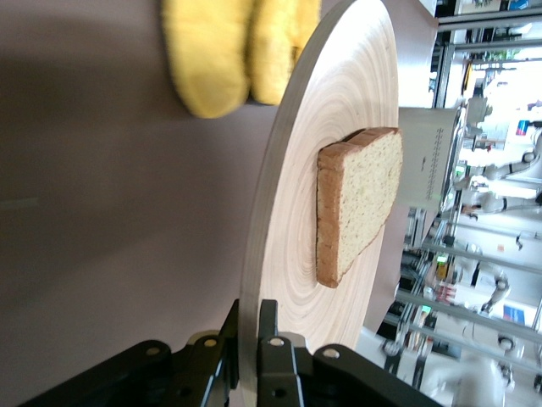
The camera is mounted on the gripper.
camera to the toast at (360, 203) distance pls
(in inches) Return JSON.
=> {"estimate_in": 10.2}
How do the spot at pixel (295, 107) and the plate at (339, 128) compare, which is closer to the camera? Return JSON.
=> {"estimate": "spot at pixel (295, 107)"}
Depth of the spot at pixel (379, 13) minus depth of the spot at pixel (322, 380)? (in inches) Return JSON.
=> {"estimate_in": 3.9}
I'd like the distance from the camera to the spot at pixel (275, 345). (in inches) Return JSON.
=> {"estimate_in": 4.6}
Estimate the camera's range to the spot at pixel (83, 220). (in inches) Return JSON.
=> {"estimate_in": 9.3}
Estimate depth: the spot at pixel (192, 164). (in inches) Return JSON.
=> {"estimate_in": 12.5}
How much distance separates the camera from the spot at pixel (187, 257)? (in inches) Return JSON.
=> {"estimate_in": 13.1}
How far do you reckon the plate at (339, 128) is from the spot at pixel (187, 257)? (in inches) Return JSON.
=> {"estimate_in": 7.8}
